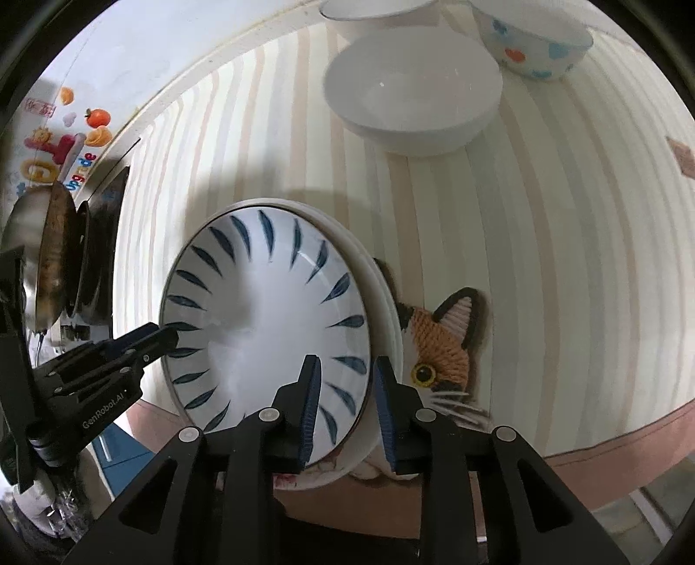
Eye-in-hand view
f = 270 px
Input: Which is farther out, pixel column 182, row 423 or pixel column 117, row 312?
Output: I think pixel column 117, row 312.
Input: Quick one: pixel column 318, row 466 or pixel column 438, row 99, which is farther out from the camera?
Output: Pixel column 438, row 99, by depth.
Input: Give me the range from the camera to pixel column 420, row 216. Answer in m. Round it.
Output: Somewhere near 0.17 m.
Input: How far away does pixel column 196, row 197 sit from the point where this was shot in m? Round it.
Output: 0.25 m from the camera.
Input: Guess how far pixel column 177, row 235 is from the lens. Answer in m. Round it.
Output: Maybe 0.25 m.
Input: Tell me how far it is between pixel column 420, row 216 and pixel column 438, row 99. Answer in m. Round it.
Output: I get 0.11 m.
